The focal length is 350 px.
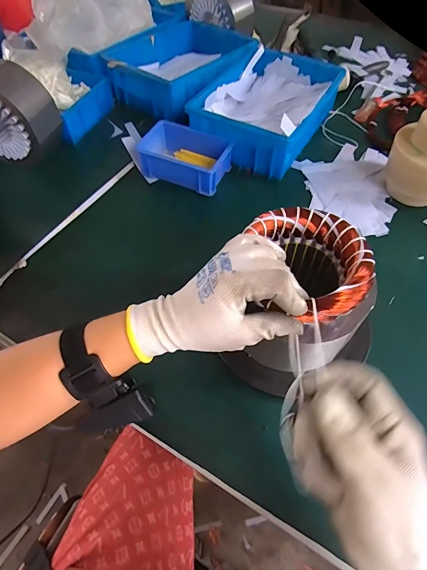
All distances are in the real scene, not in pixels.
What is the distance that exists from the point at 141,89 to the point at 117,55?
11.5 cm

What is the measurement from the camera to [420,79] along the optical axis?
82.7 cm

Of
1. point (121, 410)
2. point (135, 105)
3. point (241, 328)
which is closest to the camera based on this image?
point (241, 328)

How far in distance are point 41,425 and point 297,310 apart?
0.246 metres

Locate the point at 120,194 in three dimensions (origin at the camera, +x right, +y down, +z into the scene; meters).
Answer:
(-0.159, -0.154, 0.602)

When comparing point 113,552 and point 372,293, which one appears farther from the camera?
point 113,552

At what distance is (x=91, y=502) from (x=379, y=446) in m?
0.470

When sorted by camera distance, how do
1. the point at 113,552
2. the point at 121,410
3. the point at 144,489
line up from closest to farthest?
the point at 121,410 < the point at 113,552 < the point at 144,489

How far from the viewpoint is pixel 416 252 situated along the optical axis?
0.518 m

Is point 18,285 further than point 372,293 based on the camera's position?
Yes

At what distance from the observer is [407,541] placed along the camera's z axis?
0.623 ft

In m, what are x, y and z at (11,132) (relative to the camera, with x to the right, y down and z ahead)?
(-0.335, -0.252, 0.583)

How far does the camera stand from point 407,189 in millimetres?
557

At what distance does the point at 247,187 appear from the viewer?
2.041 feet

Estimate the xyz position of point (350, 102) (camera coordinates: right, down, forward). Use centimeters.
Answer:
(29.6, -39.4, 76.3)

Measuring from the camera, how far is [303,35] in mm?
915

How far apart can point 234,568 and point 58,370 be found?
876 mm

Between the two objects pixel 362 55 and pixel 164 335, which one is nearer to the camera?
pixel 164 335

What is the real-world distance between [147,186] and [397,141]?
0.409 metres

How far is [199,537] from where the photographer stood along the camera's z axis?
0.942m

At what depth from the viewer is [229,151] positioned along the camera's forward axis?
592mm

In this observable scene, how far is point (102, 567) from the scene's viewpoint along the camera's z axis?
1.493 ft

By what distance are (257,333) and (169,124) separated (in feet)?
1.567
